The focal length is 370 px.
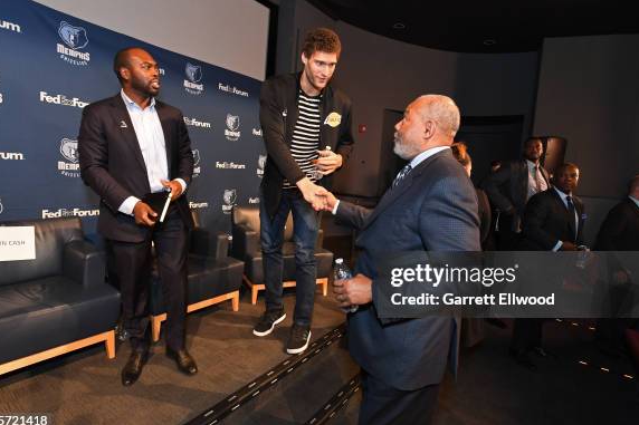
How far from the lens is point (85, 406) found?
6.03 ft

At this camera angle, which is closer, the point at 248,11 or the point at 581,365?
the point at 581,365

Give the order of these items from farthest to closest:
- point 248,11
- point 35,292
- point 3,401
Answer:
point 248,11 > point 35,292 > point 3,401

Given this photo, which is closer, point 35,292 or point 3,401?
point 3,401

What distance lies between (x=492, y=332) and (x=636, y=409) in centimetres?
114

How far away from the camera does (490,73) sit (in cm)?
789

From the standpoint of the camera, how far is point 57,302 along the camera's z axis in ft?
6.84

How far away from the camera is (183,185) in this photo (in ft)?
6.98

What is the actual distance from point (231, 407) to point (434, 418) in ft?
3.65

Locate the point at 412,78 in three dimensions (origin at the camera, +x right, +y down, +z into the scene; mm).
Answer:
(2001, -2882, 7867)

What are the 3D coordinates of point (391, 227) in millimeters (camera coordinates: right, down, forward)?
(244, 49, 1249)

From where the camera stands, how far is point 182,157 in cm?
227

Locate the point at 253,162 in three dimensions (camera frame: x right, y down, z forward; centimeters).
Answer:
(-90, -68, 493)

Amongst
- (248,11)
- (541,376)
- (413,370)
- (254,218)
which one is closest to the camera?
(413,370)

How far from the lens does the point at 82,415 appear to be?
1772 millimetres

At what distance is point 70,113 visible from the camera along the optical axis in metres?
2.98

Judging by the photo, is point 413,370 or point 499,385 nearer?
point 413,370

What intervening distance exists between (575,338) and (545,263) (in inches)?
48.8

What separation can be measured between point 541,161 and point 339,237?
353 centimetres

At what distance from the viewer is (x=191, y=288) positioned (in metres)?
2.81

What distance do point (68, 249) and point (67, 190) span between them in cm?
79

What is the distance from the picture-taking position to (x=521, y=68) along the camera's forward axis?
7.59 meters

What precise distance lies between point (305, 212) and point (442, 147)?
1163 mm
